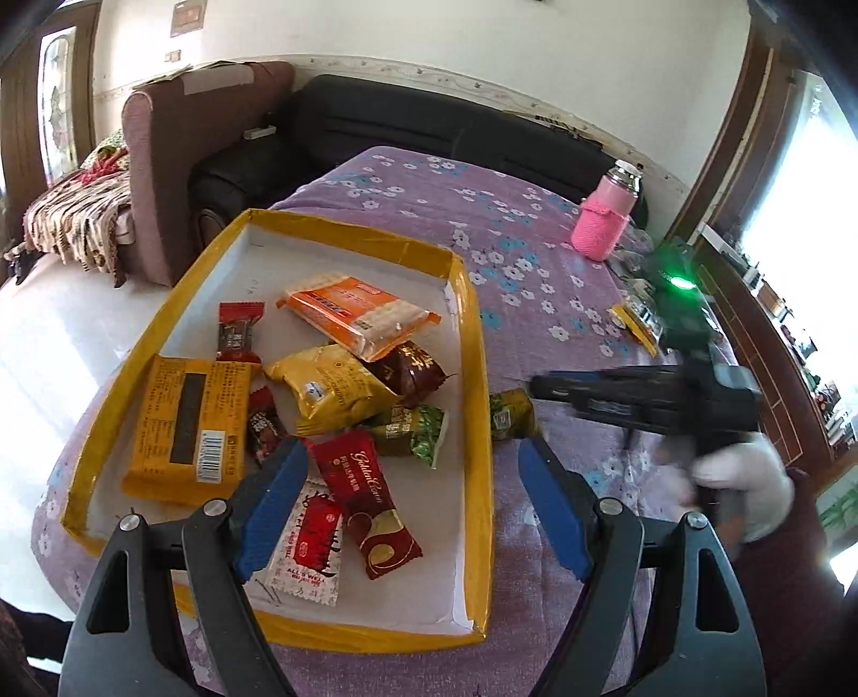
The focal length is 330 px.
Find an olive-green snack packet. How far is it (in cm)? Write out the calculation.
Location: (400, 431)
Endpoints: (366, 420), (442, 440)
Size in the image = √((442 - 366)² + (440 - 420)²) = 79 px
True size ≈ 4.8 cm
Distance from the camera = focal length · true size / size in the image = 330 · 4.8 / 79 = 20.1 cm
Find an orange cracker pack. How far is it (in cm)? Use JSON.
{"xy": [368, 320], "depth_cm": 21.1}
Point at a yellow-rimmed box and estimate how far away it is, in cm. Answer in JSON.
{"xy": [433, 603], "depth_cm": 14.8}
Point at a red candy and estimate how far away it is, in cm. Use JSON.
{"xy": [347, 460], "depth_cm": 17.0}
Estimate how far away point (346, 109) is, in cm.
121.4
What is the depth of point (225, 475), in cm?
14.1
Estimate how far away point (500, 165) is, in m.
1.307
